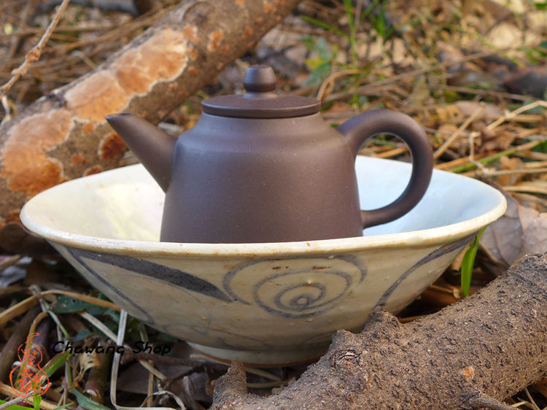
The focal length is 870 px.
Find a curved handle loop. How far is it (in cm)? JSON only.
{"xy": [416, 152], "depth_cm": 33.4}
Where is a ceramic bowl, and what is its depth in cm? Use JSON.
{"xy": [258, 273], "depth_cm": 26.7}
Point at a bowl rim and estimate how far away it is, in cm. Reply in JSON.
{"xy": [268, 249], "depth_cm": 25.8}
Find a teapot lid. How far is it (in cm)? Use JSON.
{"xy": [261, 98], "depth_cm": 32.1}
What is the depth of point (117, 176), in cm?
39.6
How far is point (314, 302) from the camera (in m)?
0.281
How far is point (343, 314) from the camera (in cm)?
29.1
